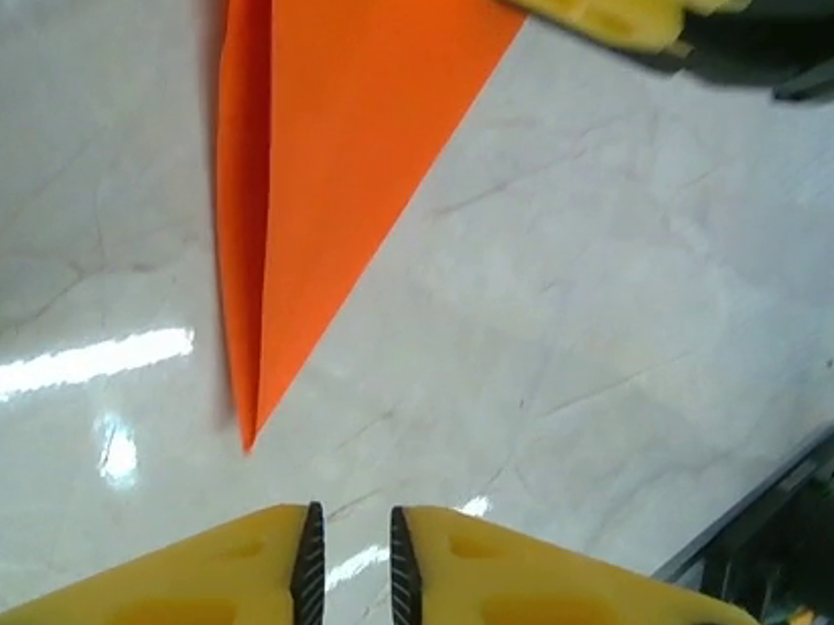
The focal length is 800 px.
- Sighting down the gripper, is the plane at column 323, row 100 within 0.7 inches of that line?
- No.
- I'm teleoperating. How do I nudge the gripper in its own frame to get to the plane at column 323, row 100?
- Left by 0.2 inches; up by 1.3 inches; forward by 2.7 inches.
